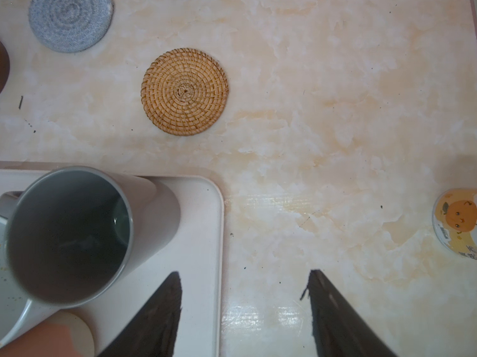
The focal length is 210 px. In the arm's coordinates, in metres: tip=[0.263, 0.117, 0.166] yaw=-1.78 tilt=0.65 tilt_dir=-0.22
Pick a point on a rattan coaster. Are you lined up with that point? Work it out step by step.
Rattan coaster: pixel (185, 86)
Spot straight below the gripper: (240, 232)
Error right in the picture ≈ -0.069 m
Error up in the picture ≈ 0.167 m
Picture right, in the arm's axes = (cos(yaw), sin(yaw)) = (cos(-1.78), sin(-1.78)) = (-0.208, -0.978)
Picture up, in the arm's axes = (-sin(yaw), cos(yaw)) = (0.978, -0.208)
Move = error right × picture right + error up × picture up = -0.069 × (-0.208, -0.978) + 0.167 × (0.978, -0.208) = (0.178, 0.033) m
Target = tip + move = (0.263, 0.117) + (0.178, 0.033) = (0.441, 0.150) m
Length of the move = √(0.178² + 0.033²) = 0.181 m
Lined up (within 0.02 m)? 0.181 ≥ 0.02, so no
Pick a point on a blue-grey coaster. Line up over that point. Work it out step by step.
Blue-grey coaster: pixel (71, 6)
Spot straight below the gripper: (240, 232)
Error right in the picture ≈ -0.220 m
Error up in the picture ≈ 0.269 m
Picture right, in the arm's axes = (cos(yaw), sin(yaw)) = (cos(-1.78), sin(-1.78)) = (-0.208, -0.978)
Picture up, in the arm's axes = (-sin(yaw), cos(yaw)) = (0.978, -0.208)
Move = error right × picture right + error up × picture up = -0.220 × (-0.208, -0.978) + 0.269 × (0.978, -0.208) = (0.309, 0.159) m
Target = tip + move = (0.263, 0.117) + (0.309, 0.159) = (0.572, 0.276) m
Length of the move = √(0.309² + 0.159²) = 0.348 m
Lined up before moving (within 0.02 m)? 0.348 ≥ 0.02, so no
